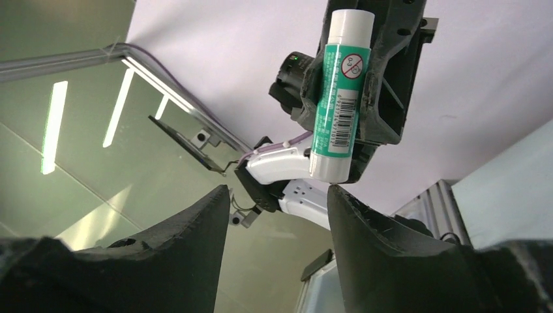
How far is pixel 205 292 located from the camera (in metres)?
0.099

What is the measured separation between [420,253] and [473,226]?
0.569 m

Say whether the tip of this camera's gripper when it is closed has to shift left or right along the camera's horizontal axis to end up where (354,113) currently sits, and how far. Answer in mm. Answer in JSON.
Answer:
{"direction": "right", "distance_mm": 33}

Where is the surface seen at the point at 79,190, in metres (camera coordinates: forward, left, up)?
(1.500, 1.077, -0.175)

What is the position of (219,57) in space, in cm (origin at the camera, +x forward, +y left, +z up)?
(72.5, 15.4, 25.9)

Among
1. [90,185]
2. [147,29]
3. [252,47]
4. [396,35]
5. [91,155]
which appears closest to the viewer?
[396,35]

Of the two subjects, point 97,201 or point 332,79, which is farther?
point 97,201

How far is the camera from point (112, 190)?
1405mm

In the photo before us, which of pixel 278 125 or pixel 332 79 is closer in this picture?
pixel 332 79

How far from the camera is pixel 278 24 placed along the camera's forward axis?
2.094 ft

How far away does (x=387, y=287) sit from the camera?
0.068 m

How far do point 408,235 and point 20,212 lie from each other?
248.7 cm

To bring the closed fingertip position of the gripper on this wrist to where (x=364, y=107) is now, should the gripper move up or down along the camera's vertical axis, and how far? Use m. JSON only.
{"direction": "up", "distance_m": 0.038}

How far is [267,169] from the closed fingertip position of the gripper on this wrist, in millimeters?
324

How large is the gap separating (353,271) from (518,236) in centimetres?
48.2

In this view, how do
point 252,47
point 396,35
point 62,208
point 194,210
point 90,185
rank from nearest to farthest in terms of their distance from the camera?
point 194,210
point 396,35
point 252,47
point 90,185
point 62,208

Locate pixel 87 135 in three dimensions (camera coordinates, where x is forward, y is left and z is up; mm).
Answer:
(1295, 893, 105)

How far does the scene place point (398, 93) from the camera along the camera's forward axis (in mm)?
179

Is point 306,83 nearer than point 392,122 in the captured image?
Yes

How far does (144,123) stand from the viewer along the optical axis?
1.153 m

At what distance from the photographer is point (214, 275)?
11.4 cm

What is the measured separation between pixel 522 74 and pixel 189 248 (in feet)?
2.391

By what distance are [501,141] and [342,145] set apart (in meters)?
0.687

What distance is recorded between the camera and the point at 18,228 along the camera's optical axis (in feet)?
6.356

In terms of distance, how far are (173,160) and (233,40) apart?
67.4 cm

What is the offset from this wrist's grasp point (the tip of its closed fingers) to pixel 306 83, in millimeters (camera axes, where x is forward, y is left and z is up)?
(-27, -13, 50)

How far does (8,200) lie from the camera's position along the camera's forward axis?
1.809 metres
